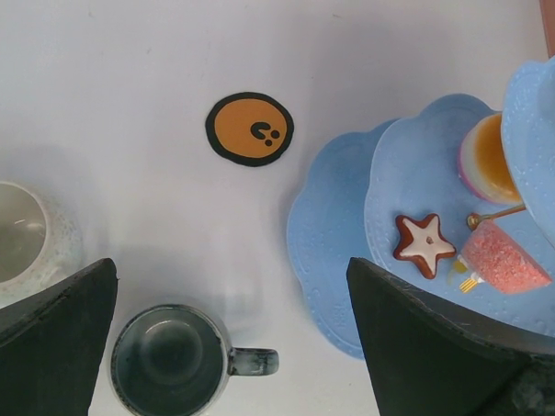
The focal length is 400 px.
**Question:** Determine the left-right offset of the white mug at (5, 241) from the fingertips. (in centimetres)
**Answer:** 19.6 centimetres to the left.

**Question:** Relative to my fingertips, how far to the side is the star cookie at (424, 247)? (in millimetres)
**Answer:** 139 millimetres to the right.

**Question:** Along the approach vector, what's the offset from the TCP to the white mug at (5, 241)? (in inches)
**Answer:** 4.8 inches.

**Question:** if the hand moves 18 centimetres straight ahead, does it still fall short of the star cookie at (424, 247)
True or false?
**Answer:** False.

